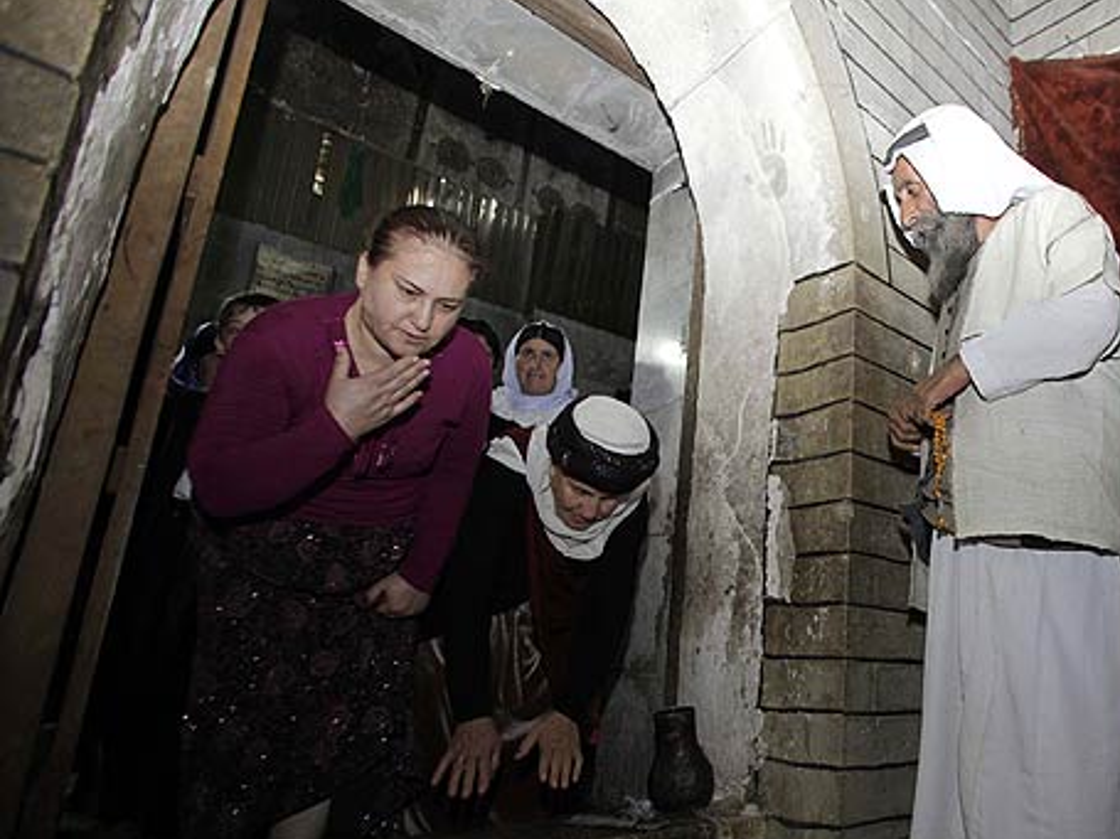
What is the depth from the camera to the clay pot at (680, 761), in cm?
224.4
